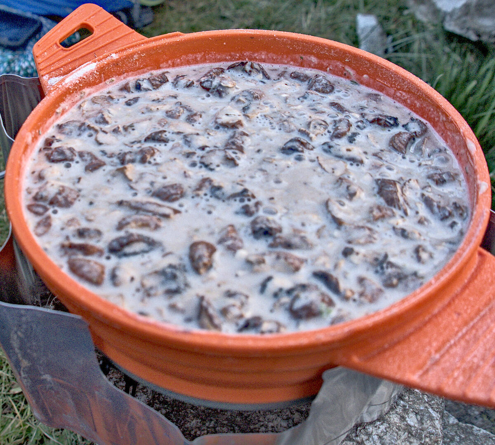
Please identify which of the gray rock @ (371, 34) and the pot handle @ (85, 48) is nearest the camera.
1) the gray rock
2) the pot handle
2) the pot handle
What is the distance between the gray rock @ (371, 34) and the pot rim @ (213, 337), measured point to point?
1) 46.2 centimeters
2) 27.1 centimeters
1) 46.2 centimeters
Which one is closer to the lens, the dark meat chunk @ (149, 207) or the pot rim @ (213, 337), in this image?
1) the dark meat chunk
2) the pot rim
2) the pot rim
How far is the point at (377, 17) from where the picture was taken?
1) 121.4 centimeters
2) 23.1 centimeters
3) 69.9 centimeters
4) 40.2 centimeters
3) 69.9 centimeters
Is the point at (90, 146) more distant from the camera than 70 centimeters?
1) Yes
2) No
2) No
At what distance from the camera does the point at (326, 214) appear?
1) 47.2 centimeters
2) 23.1 centimeters
3) 16.2 centimeters
4) 33.0 centimeters
4) 33.0 centimeters
what depth is the point at (462, 139) at
1) 20.3 centimeters
2) 35.0 centimeters
3) 60.5 centimeters
4) 104.3 centimeters
2) 35.0 centimeters
